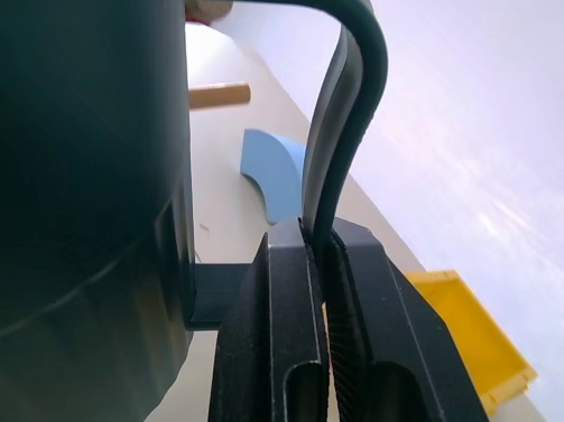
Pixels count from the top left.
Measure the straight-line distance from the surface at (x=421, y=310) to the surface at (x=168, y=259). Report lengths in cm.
4.4 cm
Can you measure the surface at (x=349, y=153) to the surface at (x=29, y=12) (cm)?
4.8 cm
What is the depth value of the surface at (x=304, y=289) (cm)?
6.8 cm
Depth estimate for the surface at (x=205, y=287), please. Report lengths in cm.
10.1 cm
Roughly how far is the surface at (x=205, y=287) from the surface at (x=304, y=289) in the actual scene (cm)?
3.9 cm
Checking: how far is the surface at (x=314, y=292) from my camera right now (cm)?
6.8 cm
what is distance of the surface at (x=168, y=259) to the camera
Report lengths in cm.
8.1 cm
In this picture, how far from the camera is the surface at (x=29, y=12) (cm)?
5.4 cm
